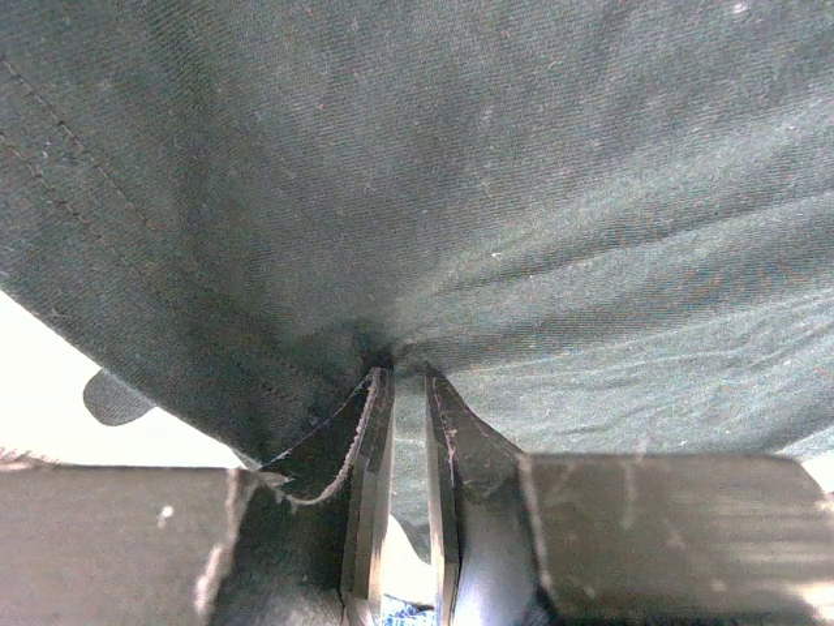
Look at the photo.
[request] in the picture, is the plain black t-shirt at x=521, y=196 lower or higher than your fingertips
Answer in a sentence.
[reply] In the picture, the plain black t-shirt at x=521, y=196 appears higher than the fingertips.
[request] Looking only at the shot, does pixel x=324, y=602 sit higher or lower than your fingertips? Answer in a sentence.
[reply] Pixel x=324, y=602 is lower in the shot.
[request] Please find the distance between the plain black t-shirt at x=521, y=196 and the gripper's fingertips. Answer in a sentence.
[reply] That's about 0.063 m.
